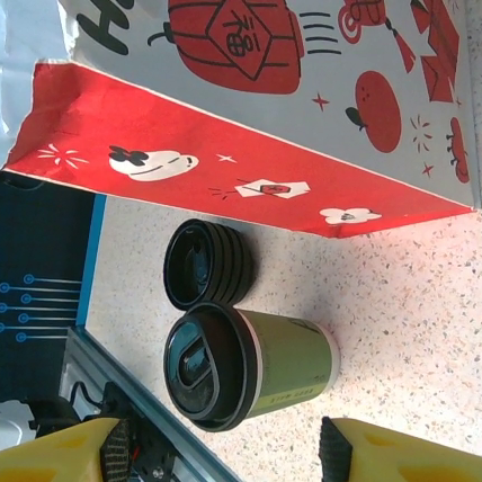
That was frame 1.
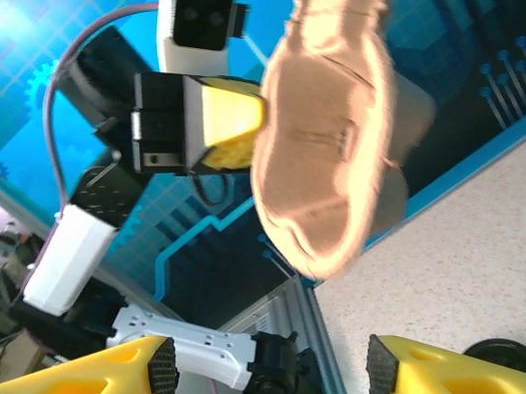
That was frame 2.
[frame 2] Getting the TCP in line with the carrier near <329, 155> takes 3.1 cm to the right and 0.7 cm up.
